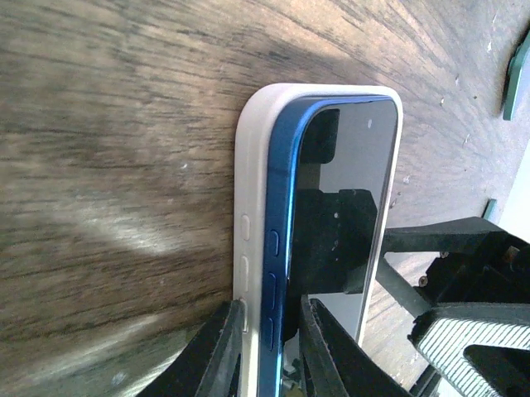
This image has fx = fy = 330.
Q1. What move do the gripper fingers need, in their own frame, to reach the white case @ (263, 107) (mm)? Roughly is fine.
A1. 2 mm to the left; 59 mm up; 8 mm forward

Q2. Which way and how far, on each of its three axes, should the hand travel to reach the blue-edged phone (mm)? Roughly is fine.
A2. 17 mm to the right; 49 mm up; 13 mm forward

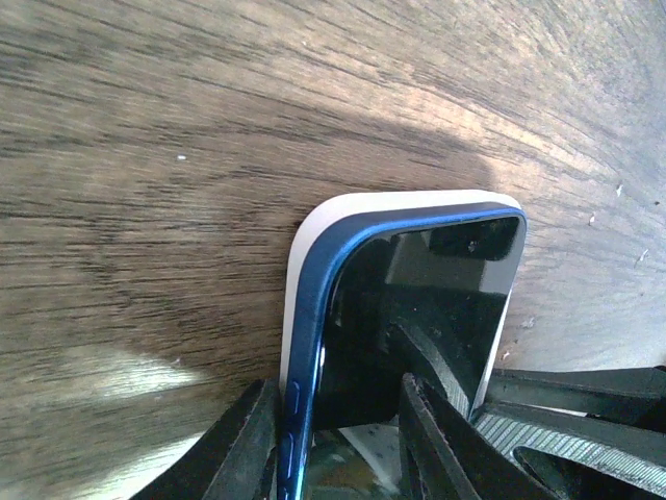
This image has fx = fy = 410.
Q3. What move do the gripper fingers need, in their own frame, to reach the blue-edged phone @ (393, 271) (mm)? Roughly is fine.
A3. 11 mm to the right; 32 mm up; 4 mm forward

